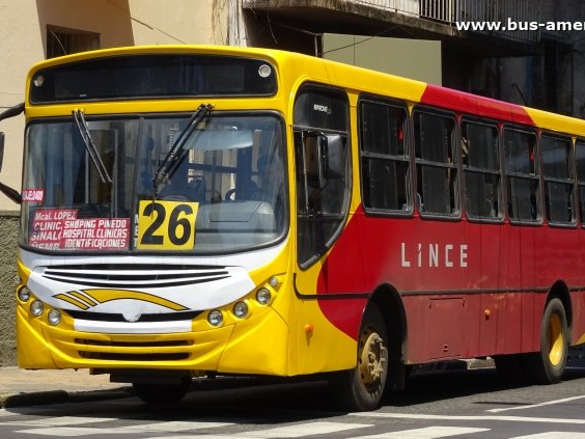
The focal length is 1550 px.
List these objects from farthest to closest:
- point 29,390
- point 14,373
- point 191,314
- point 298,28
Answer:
1. point 298,28
2. point 14,373
3. point 29,390
4. point 191,314

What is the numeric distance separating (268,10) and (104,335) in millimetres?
12127

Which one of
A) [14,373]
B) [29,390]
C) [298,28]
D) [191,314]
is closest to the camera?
[191,314]

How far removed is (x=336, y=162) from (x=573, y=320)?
681 cm

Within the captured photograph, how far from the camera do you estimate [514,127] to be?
17.3m

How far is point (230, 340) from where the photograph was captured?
1222 centimetres

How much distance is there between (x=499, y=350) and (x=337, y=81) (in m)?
4.56

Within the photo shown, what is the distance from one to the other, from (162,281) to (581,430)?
352 cm

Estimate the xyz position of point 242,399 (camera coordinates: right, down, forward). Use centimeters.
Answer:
(-50, 180, 1552)

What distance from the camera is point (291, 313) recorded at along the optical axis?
12352 millimetres

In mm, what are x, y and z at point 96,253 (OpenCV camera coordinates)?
(-1591, 278, 12603)

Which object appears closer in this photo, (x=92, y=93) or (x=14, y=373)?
(x=92, y=93)

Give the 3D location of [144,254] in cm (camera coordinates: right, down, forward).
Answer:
(-119, 28, 1243)

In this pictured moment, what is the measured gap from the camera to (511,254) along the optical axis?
666 inches

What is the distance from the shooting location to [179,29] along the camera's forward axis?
73.4 ft

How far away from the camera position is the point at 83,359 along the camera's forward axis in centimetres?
1260

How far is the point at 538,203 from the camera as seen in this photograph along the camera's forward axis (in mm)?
17761

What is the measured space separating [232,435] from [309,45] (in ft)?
47.7

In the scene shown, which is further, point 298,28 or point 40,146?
point 298,28

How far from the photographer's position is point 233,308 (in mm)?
12248

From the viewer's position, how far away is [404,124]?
1463cm

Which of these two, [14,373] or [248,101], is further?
[14,373]

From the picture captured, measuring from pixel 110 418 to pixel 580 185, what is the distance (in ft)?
26.3
